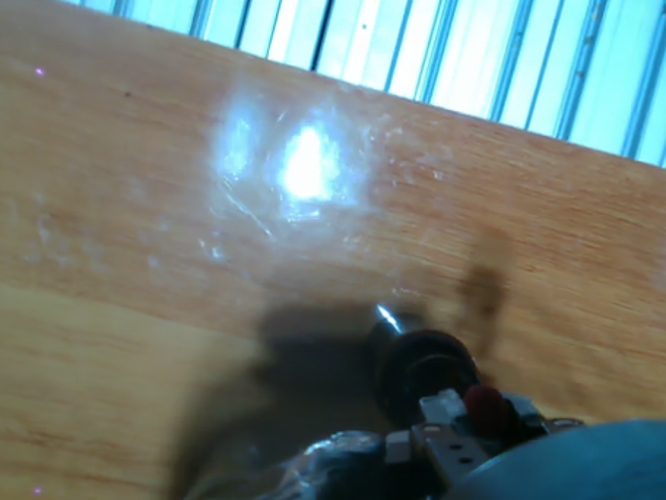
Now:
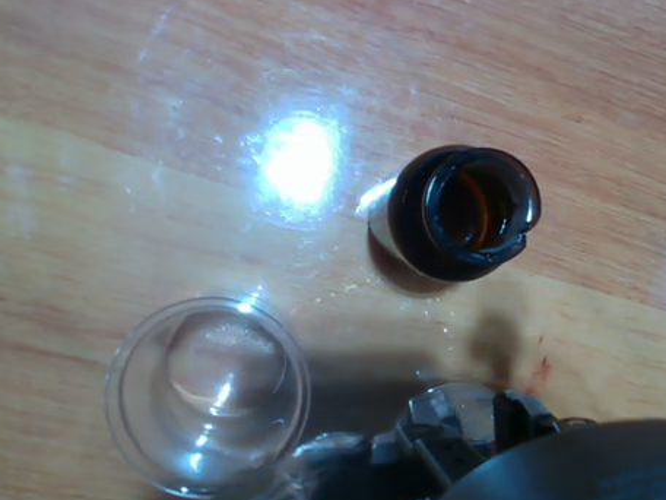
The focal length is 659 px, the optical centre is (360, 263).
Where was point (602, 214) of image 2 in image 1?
[554, 345]
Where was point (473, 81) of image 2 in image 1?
[444, 243]
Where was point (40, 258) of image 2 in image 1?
[99, 405]
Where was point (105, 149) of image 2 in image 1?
[147, 317]
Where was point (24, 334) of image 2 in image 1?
[89, 466]
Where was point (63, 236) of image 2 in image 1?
[117, 387]
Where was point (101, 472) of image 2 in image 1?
out of view
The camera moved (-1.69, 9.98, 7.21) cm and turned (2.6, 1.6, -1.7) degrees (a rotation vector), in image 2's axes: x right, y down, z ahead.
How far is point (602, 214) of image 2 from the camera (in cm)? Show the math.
In image 1: (554, 345)
Lens distortion: small
With the camera's turn undone = (554, 345) rotated by (-2.6, -1.6, 1.7) degrees = (532, 380)
Shift in y = 380 - 214 = 166 px
Pixels from centre = 380 - 263 = 117 px
Depth = (focal length * move down - pixels from centre * move ahead) / shift = (659 * 9.98 - 117 * 7.21) / 166 = (6576.82 - 843.57) / 166 = 5733.25 / 166 = 34.5 cm
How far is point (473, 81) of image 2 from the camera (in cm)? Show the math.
In image 1: (444, 243)
Lens distortion: small
With the camera's turn undone = (444, 243) rotated by (-2.6, -1.6, 1.7) degrees = (425, 275)
Shift in y = 275 - 81 = 194 px
Pixels from centre = 275 - 263 = 12 px
Depth = (focal length * move down - pixels from centre * move ahead) / shift = (659 * 9.98 - 12 * 7.21) / 194 = (6576.82 - 86.52) / 194 = 6490.3 / 194 = 33.5 cm
